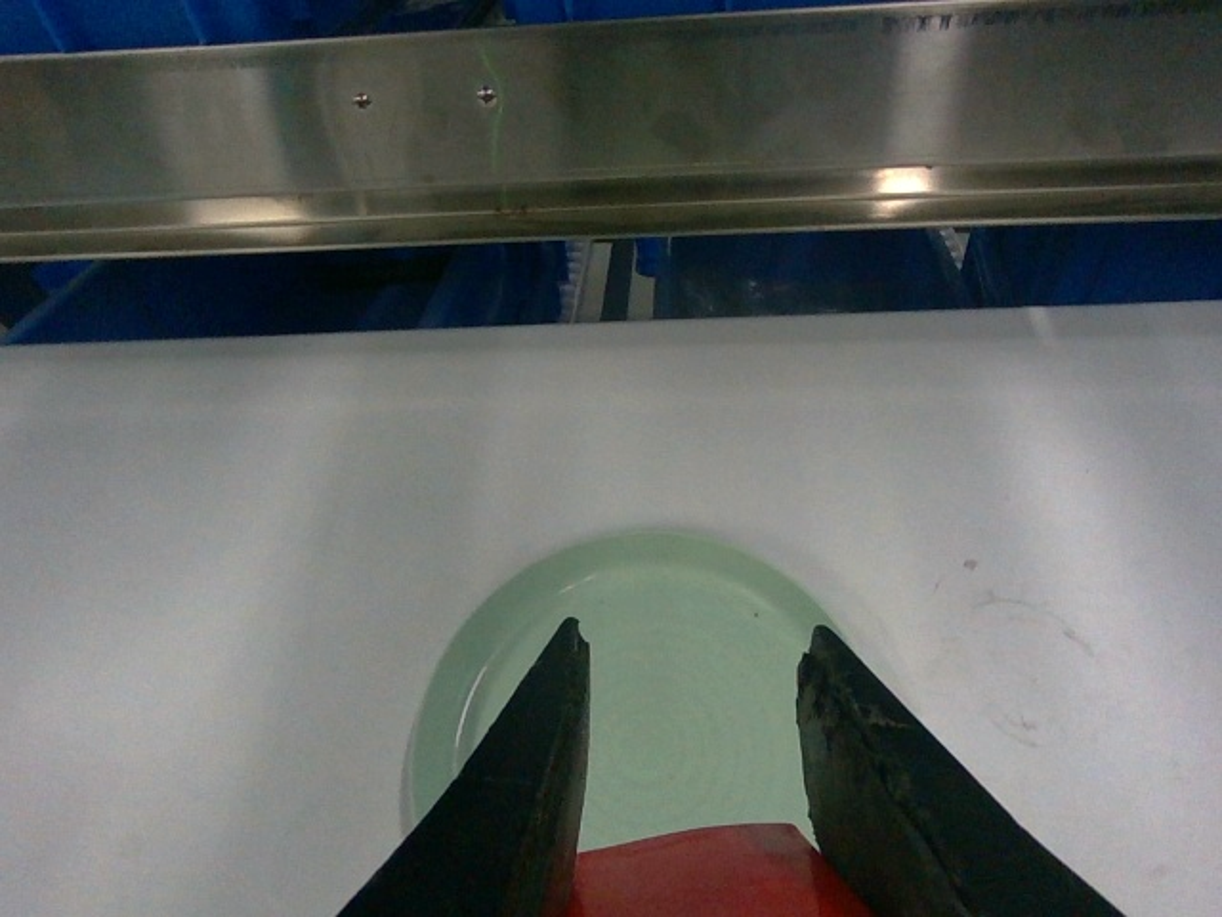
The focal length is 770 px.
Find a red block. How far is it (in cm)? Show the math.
Position in the image: (699, 874)
Edges: (575, 870), (831, 870)
Size in the image = 831 - 575 = 256 px
Physical size ≈ 2.9 cm
Distance from the camera = focal length * physical size / size in the image = 770 * 2.9 / 256 = 8.7 cm
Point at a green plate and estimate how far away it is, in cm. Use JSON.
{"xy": [659, 671], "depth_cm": 32.9}
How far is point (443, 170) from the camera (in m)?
0.364
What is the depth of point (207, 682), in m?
0.347
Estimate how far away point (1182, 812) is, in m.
0.285
